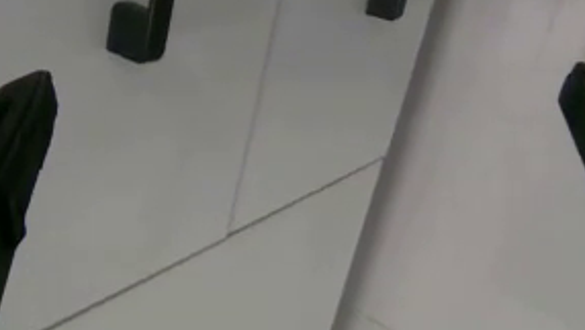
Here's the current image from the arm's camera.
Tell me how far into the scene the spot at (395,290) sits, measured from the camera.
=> around 665 mm
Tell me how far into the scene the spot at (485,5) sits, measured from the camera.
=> around 562 mm
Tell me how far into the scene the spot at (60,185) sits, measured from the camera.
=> around 242 mm
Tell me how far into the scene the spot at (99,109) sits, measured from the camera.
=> around 240 mm
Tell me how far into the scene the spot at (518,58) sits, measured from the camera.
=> around 557 mm
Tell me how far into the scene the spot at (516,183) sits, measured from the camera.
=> around 580 mm
